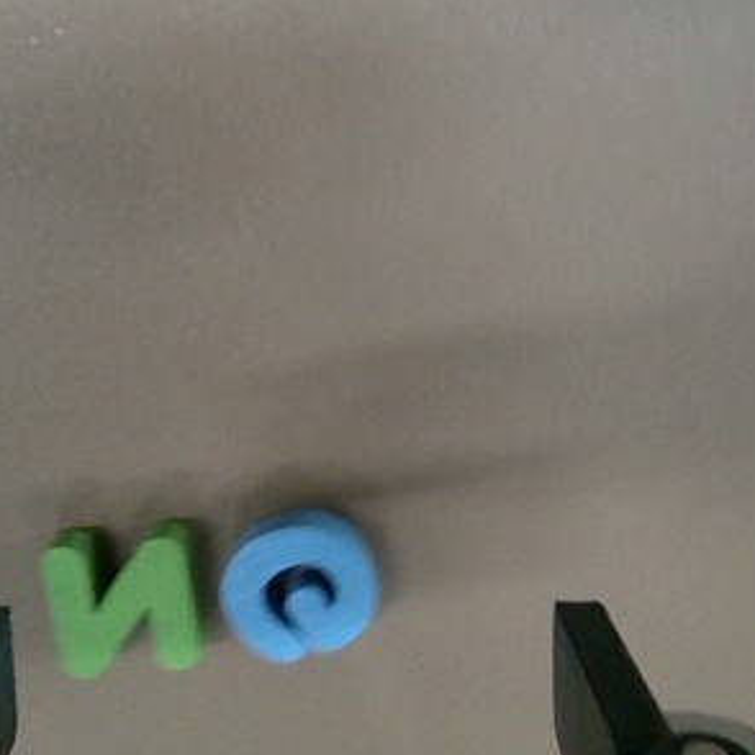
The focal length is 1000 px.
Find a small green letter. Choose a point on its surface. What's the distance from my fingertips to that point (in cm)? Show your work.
Where the fingertips would meet: at (282, 627), depth ≈ 16.4 cm
Small green letter: at (98, 615), depth ≈ 20.6 cm
Forward = object depth − fingertip depth = 20.6 − 16.4 = 4.2 cm
Right of the fingertips ≈ -4.1 cm
Down from the fingertips ≈ 1.3 cm
Distance = √(forward² + right² + down²) = √(4.2² + (-4.1)² + 1.3²) = 6.0 cm
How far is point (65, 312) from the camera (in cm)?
19.6
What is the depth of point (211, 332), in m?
0.197
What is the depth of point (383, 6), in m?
0.181
